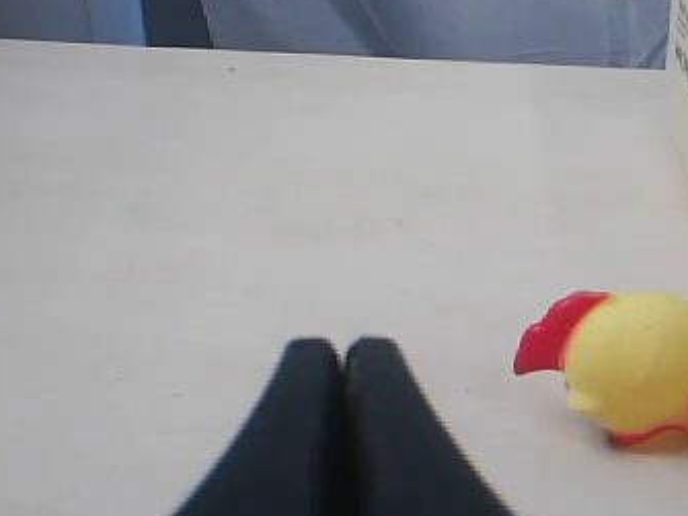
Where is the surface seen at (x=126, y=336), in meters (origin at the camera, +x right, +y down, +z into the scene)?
(-0.095, 0.034, 0.448)

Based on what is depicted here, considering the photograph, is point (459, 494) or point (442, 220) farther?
point (442, 220)

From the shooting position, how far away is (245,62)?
691mm

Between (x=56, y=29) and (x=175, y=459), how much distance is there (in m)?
0.893

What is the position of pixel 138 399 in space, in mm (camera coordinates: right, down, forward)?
(-82, 56, 415)

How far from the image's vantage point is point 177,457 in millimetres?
390

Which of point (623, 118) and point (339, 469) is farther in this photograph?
point (623, 118)

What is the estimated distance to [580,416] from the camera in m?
0.404

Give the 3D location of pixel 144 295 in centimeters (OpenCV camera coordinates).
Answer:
(-9.2, 1.7, 47.3)

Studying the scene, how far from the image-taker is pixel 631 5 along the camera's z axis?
2.674ft

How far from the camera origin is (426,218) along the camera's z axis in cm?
52.3

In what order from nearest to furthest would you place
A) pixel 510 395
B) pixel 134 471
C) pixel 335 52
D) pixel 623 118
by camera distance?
1. pixel 134 471
2. pixel 510 395
3. pixel 623 118
4. pixel 335 52

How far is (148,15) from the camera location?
1.067 metres

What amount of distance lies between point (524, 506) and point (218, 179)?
0.868ft

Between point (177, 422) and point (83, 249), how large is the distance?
0.447 feet

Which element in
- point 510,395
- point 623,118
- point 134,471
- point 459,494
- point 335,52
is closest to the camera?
point 459,494

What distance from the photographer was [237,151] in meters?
0.585

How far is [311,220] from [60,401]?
16.3 cm

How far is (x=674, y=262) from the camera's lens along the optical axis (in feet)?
1.601

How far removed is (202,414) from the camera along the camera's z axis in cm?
40.9

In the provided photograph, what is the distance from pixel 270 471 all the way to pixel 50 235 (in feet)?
1.477

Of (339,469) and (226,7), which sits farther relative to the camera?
(226,7)

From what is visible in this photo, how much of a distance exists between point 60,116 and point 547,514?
1.312 feet
